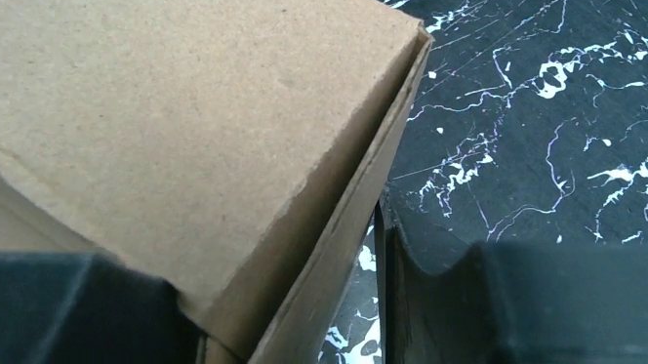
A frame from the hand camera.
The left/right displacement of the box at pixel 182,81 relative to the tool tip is 1.0 in to the left.
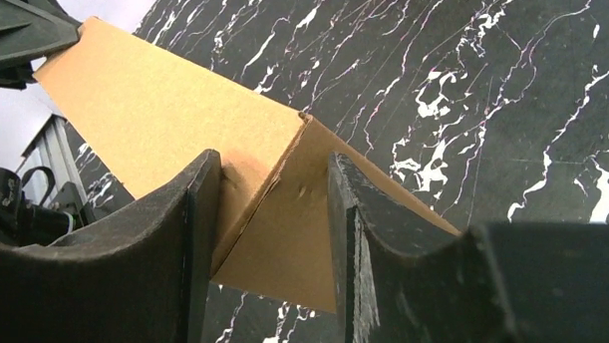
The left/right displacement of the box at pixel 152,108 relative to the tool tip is 2.1 in to the left.
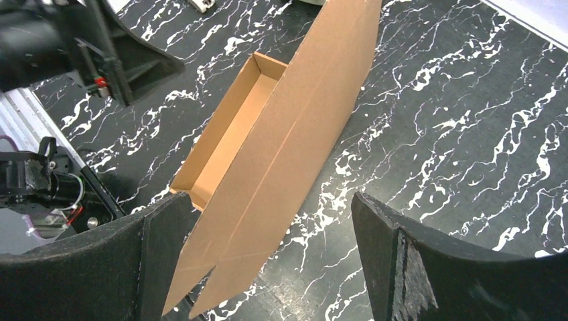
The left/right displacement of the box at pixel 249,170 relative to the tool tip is 0.8 in to the left.
